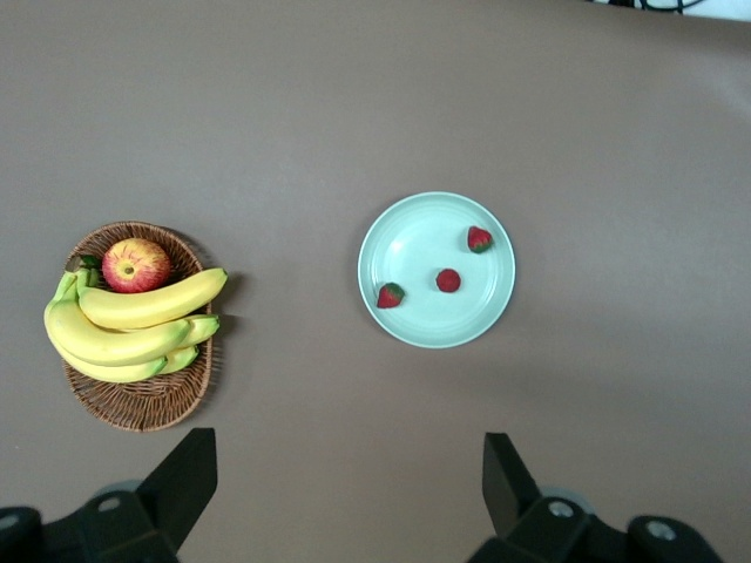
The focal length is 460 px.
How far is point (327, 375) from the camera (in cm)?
62.2
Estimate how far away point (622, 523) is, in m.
0.619
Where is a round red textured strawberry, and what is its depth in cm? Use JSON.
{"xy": [450, 280], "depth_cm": 58.1}
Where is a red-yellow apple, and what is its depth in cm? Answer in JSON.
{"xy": [136, 266], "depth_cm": 54.6}
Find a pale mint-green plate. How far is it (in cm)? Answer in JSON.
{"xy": [418, 237], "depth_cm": 59.3}
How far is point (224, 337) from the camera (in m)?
0.624
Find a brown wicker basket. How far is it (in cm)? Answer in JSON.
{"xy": [155, 404], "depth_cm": 62.3}
